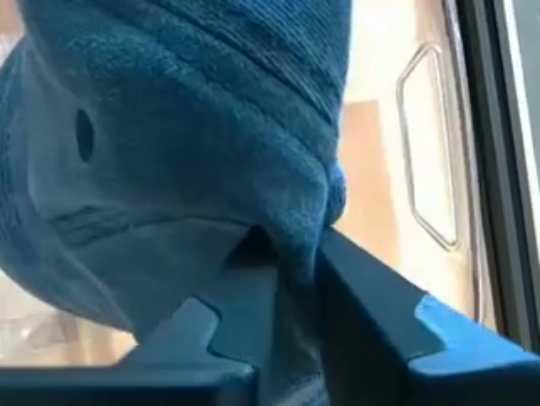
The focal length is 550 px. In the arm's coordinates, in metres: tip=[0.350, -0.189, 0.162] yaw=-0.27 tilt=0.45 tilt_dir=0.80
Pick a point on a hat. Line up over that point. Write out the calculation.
Hat: at (171, 83)
Where the gripper would land: (197, 210)
Error right in the picture ≈ -0.028 m
Error up in the picture ≈ 0.033 m
Picture right, in the arm's axes = (cos(yaw), sin(yaw)) = (cos(-0.27), sin(-0.27)) = (0.964, -0.267)
Picture up, in the arm's axes = (-sin(yaw), cos(yaw)) = (0.267, 0.964)
Move = error right × picture right + error up × picture up = -0.028 × (0.964, -0.267) + 0.033 × (0.267, 0.964) = (-0.018, 0.039) m
New position = tip + move = (0.350, -0.189) + (-0.018, 0.039) = (0.332, -0.150) m
Length of the move = √((-0.018)² + 0.039²) = 0.043 m
Already lined up (within 0.02 m)? 0.043 ≥ 0.02, so no
